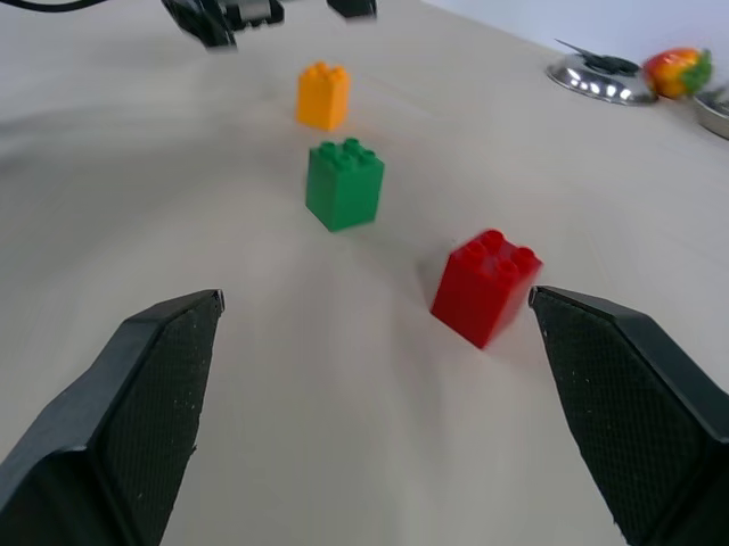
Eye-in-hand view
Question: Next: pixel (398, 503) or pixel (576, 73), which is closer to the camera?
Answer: Pixel (398, 503).

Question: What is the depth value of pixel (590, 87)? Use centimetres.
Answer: ~53.5 centimetres.

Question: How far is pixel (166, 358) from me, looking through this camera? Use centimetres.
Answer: ~7.3 centimetres.

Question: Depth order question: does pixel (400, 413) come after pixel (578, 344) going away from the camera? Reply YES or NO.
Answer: YES.

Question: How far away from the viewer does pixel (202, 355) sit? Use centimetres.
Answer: ~9.1 centimetres.

